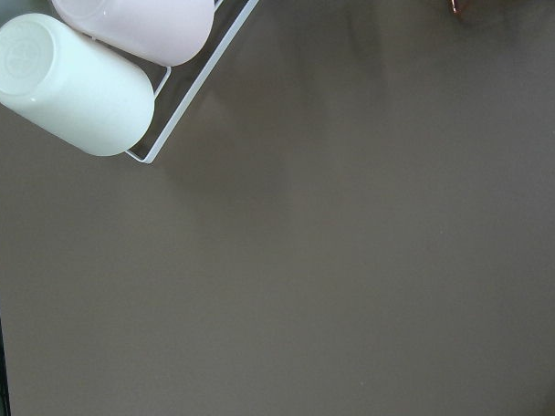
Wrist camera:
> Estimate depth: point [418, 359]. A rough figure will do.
approx. 14 in
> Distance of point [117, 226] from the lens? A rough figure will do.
approx. 16 in
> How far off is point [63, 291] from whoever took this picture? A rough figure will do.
approx. 16 in
